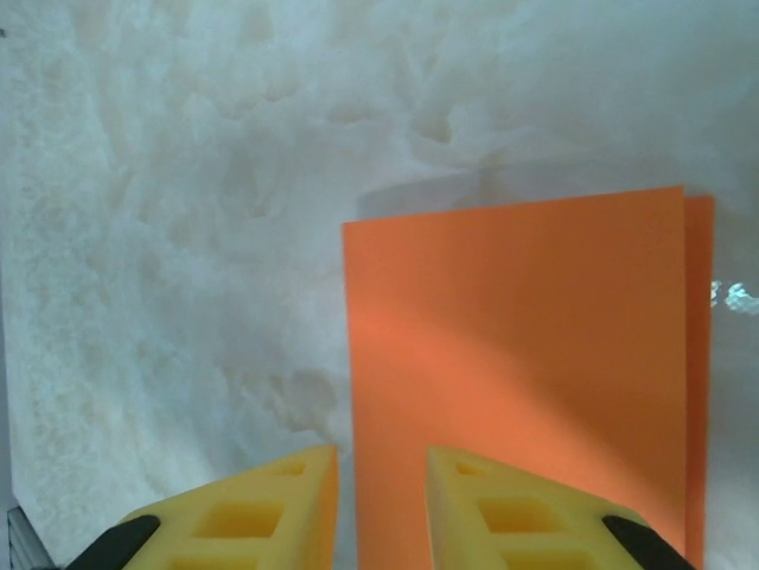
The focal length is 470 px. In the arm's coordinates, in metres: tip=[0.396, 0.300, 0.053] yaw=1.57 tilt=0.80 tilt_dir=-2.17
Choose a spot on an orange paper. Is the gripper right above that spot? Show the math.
Orange paper: pixel (517, 331)
Going straight down, the gripper lands at: (473, 422)
Offset right in the picture ≈ 0.013 m
Offset up in the picture ≈ 0.025 m
Picture right, in the arm's axes = (cos(yaw), sin(yaw)) = (cos(1.57), sin(1.57)) = (0.001, 1.000)
Picture up, in the arm's axes = (-sin(yaw), cos(yaw)) = (-1.000, 0.001)
Move = offset right × picture right + offset up × picture up = 0.013 × (0.001, 1.000) + 0.025 × (-1.000, 0.001) = (-0.025, 0.013) m
Target = tip + move = (0.396, 0.300) + (-0.025, 0.013) = (0.371, 0.313) m
Distance to move = √((-0.025)² + 0.013²) = 0.028 m
Lined up (within 0.02 m)? 0.028 ≥ 0.02, so no
